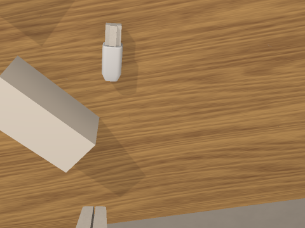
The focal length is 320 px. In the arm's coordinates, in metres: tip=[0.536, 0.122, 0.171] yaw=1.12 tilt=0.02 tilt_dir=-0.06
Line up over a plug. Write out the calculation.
Plug: at (112, 52)
Spot straight below the gripper: (110, 65)
Offset right in the image ≈ 0.001 m
Offset up in the image ≈ 0.009 m
Image right, in the arm's axes = (cos(yaw), sin(yaw)) = (cos(1.12), sin(1.12)) = (0.436, 0.900)
Image up, in the arm's axes = (-sin(yaw), cos(yaw)) = (-0.900, 0.436)
Move = offset right × image right + offset up × image up = 0.001 × (0.436, 0.900) + 0.009 × (-0.900, 0.436) = (-0.008, 0.005) m
Target = tip + move = (0.536, 0.122) + (-0.008, 0.005) = (0.528, 0.127) m
Length of the move = √((-0.008)² + 0.005²) = 0.009 m
Already lined up (within 0.02 m)? 0.009 < 0.02, so yes
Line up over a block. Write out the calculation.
Block: at (39, 115)
Spot straight below the gripper: (110, 65)
Offset right in the image ≈ -0.050 m
Offset up in the image ≈ -0.029 m
Image right, in the arm's axes = (cos(yaw), sin(yaw)) = (cos(1.12), sin(1.12)) = (0.436, 0.900)
Image up, in the arm's axes = (-sin(yaw), cos(yaw)) = (-0.900, 0.436)
Move = offset right × image right + offset up × image up = -0.050 × (0.436, 0.900) + (-0.029) × (-0.900, 0.436) = (0.004, -0.058) m
Target = tip + move = (0.536, 0.122) + (0.004, -0.058) = (0.540, 0.064) m
Length of the move = √(0.004² + (-0.058)²) = 0.058 m
Already lined up (within 0.02 m)? 0.058 ≥ 0.02, so no
